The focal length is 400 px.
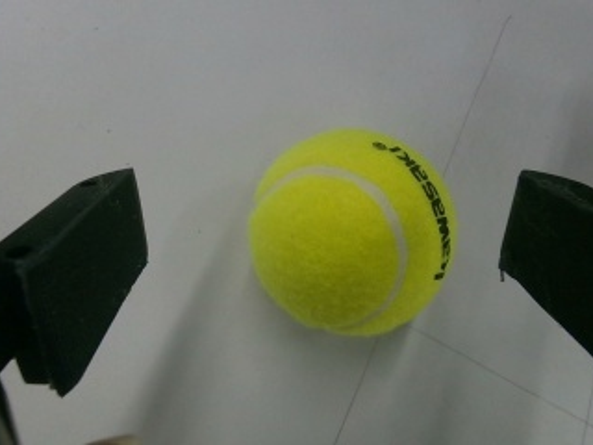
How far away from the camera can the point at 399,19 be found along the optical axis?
0.719ft

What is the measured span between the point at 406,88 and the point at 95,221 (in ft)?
0.570

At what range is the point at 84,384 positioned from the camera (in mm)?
137

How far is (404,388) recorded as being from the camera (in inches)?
6.11

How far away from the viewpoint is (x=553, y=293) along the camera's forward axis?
0.243 ft

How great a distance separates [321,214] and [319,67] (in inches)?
4.72

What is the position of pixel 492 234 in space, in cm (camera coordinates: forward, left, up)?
(18.5, -9.0, -0.6)

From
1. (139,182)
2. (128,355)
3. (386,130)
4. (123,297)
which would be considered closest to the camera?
(123,297)

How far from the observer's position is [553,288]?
74 mm

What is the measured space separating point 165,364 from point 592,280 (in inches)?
5.12

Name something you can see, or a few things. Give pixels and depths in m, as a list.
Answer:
- ball (351, 230): 0.104 m

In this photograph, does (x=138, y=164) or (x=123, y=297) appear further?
(x=138, y=164)

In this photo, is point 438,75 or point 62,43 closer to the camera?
point 62,43

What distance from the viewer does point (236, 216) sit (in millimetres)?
167

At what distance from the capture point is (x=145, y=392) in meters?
0.140

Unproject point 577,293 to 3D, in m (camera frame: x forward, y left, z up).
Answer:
(0.069, -0.049, -0.012)

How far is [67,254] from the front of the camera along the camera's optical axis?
0.221 feet

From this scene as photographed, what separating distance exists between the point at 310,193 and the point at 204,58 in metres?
0.117
